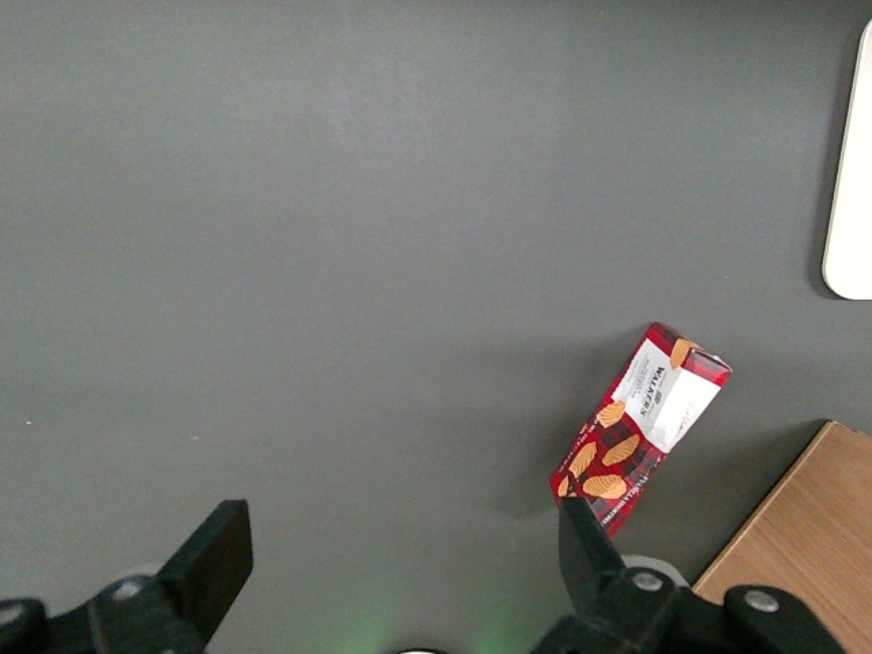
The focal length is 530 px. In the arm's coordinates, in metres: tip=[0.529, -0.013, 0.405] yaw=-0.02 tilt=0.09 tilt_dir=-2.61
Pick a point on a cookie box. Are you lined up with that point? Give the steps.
Cookie box: at (641, 431)
Where the gripper would land: (454, 303)
Error right in the picture: about 0.174 m
Error up in the picture: about -0.105 m
Picture right, in the arm's axes = (cos(yaw), sin(yaw)) = (cos(-0.02), sin(-0.02)) = (1.000, -0.020)
Picture up, in the arm's axes = (-sin(yaw), cos(yaw)) = (0.020, 1.000)
Move = error right * picture right + error up * picture up = 0.174 * (1.000, -0.020) + (-0.105) * (0.020, 1.000) = (0.172, -0.108) m
New position = tip + move = (0.529, -0.013) + (0.172, -0.108) = (0.701, -0.121) m
Distance to move = sqrt(0.172^2 + (-0.108)^2) = 0.203 m
Lined up (within 0.02 m)? 0.203 >= 0.02, so no
